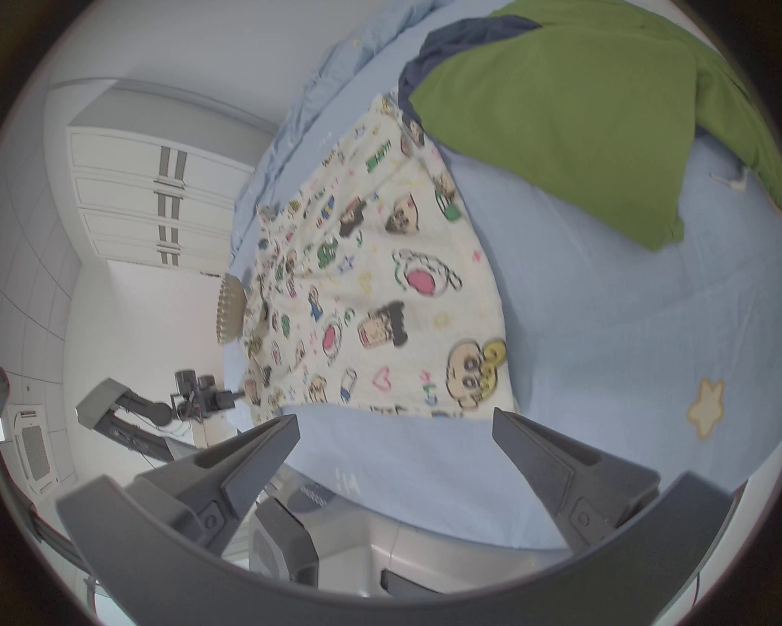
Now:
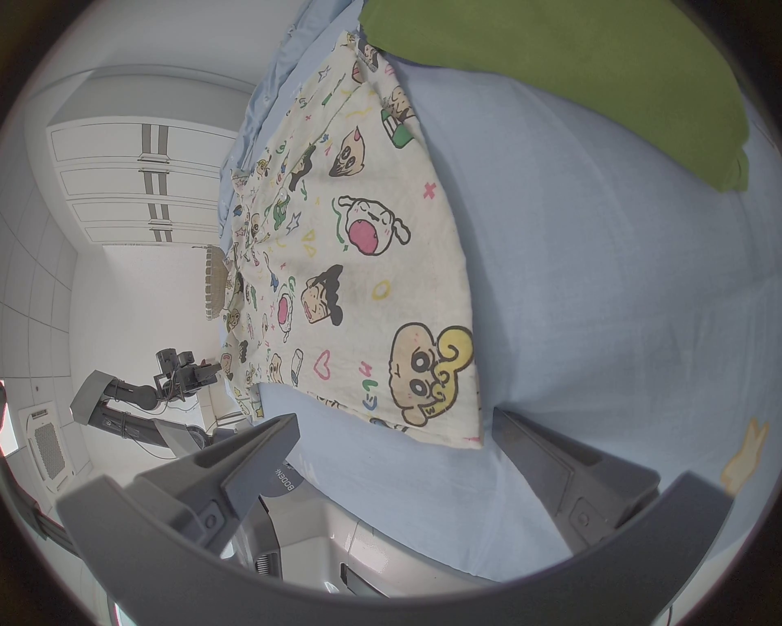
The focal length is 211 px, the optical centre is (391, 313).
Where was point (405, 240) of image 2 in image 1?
[458, 287]
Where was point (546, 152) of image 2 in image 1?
[547, 235]
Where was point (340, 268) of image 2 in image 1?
[401, 304]
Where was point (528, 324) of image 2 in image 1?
[539, 336]
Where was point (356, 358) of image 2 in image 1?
[417, 369]
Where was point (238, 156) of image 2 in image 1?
[258, 191]
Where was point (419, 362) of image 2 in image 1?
[470, 365]
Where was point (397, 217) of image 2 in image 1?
[451, 271]
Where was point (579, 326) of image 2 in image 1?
[568, 335]
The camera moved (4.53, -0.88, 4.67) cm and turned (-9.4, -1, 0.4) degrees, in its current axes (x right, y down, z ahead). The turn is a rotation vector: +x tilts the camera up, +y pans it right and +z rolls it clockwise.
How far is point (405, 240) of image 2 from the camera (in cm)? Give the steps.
Match in image 1: (458, 287)
Lens distortion: small
Corrected for the turn = (458, 287) rotated by (9.4, 1, -0.4) degrees = (464, 250)
Disparity in x = 464 − 405 = 59 px
Pixels from centre = 464 − 391 = 73 px
Depth = (focal length × move right − pixels from centre × move ahead) ÷ disparity = (211 × 4.53 − 73 × 4.67) ÷ 59 = (955.83 − 340.91) ÷ 59 = 614.92 ÷ 59 = 10.4 cm
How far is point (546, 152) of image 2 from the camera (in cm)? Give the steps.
Match in image 1: (547, 235)
Lens distortion: too large to triangulate
Estimated depth ≈ 5.6 cm
